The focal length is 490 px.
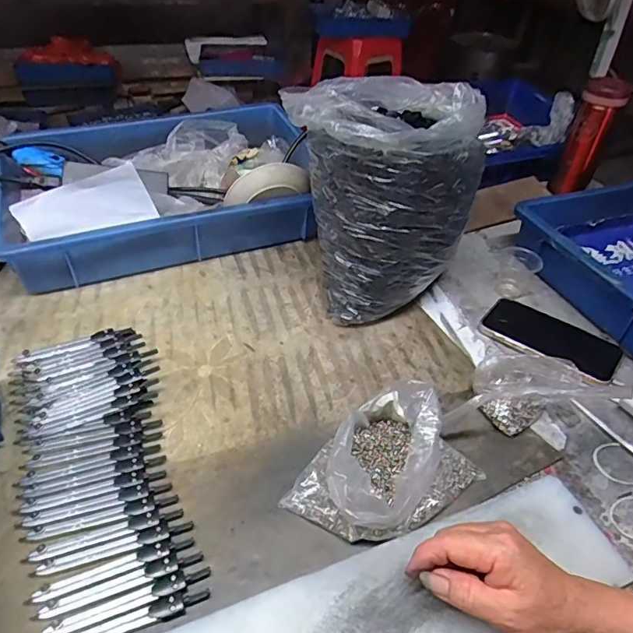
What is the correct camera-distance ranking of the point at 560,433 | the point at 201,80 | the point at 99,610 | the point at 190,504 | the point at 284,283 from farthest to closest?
the point at 201,80 → the point at 284,283 → the point at 560,433 → the point at 190,504 → the point at 99,610

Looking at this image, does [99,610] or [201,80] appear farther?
[201,80]

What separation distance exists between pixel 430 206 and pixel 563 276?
22.5 centimetres

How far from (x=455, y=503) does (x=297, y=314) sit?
0.895 feet

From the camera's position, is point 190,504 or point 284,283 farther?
point 284,283

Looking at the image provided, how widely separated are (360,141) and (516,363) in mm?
261

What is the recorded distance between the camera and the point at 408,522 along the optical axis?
39.0 cm

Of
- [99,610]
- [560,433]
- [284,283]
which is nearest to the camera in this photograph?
[99,610]

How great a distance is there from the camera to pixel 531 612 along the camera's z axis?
30.0cm

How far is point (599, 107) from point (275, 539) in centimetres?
64.5

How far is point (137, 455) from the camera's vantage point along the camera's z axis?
0.428m

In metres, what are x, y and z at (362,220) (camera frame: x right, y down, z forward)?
(0.047, -0.098, 0.500)

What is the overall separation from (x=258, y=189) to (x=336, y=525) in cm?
39.6

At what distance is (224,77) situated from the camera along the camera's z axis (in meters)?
2.192

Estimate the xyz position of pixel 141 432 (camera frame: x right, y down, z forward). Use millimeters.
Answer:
(-160, 106, 446)

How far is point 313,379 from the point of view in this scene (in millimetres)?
509

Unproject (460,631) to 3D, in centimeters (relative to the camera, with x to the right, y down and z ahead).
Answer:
(9.9, 21.7, 33.7)

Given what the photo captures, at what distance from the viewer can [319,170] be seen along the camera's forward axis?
51.4 cm

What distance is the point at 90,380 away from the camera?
47.8 centimetres

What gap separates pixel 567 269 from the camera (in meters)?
0.576

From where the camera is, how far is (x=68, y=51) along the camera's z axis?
190.7cm

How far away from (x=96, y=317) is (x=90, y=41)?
1798mm
